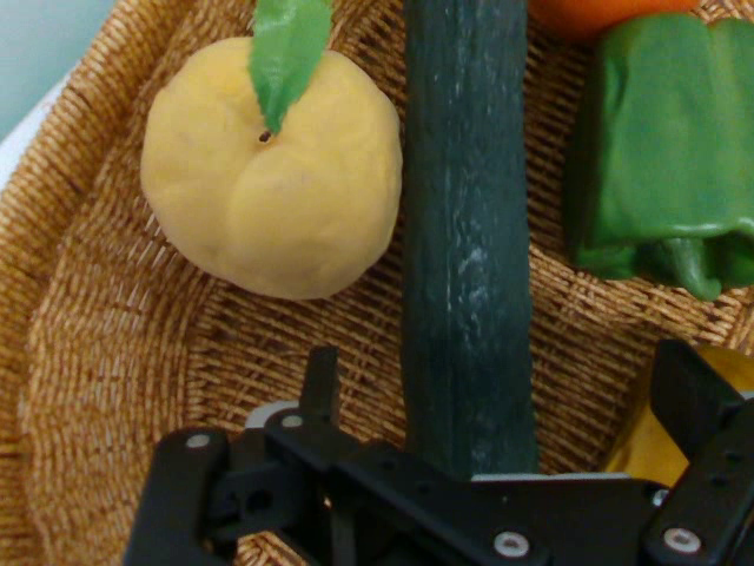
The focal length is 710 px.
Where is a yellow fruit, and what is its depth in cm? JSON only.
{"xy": [272, 190], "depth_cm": 19.5}
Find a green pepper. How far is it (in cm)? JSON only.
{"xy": [672, 142], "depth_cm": 20.7}
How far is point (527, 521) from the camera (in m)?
0.099
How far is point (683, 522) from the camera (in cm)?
10.0
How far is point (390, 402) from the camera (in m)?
0.255
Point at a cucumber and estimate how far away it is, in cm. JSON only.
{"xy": [465, 236], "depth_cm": 19.7}
